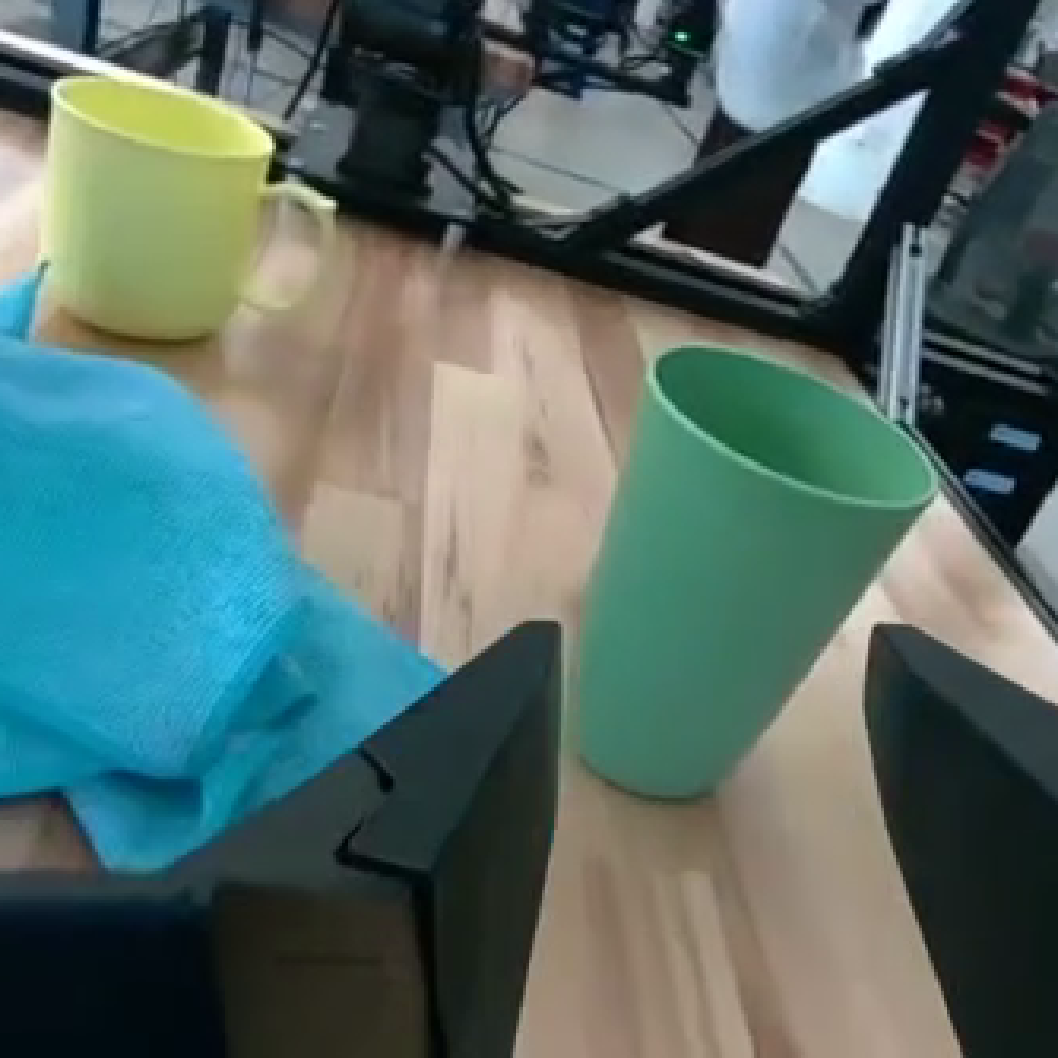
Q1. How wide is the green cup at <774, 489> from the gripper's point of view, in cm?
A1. 6.9 centimetres, roughly.

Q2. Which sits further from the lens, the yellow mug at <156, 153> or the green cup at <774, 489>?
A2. The yellow mug, it's more distant.

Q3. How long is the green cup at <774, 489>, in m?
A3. My estimate is 0.132 metres.

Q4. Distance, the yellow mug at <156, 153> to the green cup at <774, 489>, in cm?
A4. I get 29.8 centimetres.

